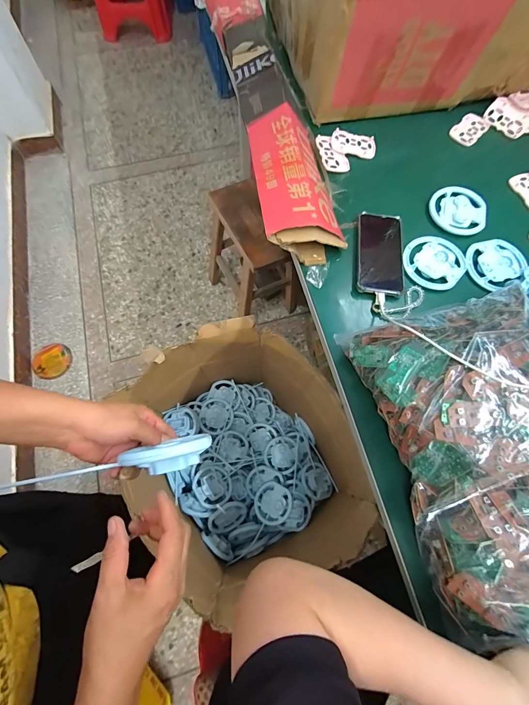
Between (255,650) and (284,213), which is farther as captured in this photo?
(284,213)

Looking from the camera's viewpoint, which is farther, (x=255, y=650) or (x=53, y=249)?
(x=53, y=249)

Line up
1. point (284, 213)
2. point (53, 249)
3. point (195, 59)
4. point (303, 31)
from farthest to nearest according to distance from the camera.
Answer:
point (195, 59) → point (53, 249) → point (303, 31) → point (284, 213)

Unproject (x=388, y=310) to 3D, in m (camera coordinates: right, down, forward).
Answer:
(0.203, -0.068, 0.524)

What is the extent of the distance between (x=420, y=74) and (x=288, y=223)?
0.439 meters

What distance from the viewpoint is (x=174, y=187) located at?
1566 mm

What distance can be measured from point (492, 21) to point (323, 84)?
11.11 inches

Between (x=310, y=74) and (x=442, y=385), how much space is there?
0.657 m

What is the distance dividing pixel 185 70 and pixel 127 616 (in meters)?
2.548

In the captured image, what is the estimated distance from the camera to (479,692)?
263 mm

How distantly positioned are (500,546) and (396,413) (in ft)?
0.542

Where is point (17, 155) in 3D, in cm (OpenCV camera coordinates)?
(-110.3, -88.0, 143.6)

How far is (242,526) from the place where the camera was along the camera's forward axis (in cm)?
86.3

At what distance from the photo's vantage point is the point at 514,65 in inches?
25.32

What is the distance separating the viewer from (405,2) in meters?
0.502

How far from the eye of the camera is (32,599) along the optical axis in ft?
1.112

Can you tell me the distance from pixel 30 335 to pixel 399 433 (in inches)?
54.63

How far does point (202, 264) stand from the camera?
141.2cm

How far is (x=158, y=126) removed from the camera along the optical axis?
65.25 inches

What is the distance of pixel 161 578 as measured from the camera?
0.256 meters

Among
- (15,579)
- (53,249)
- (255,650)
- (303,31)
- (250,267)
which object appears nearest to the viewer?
(255,650)

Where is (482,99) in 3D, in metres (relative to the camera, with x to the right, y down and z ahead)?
(0.484, -0.563, 0.713)

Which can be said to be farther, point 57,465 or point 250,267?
point 57,465
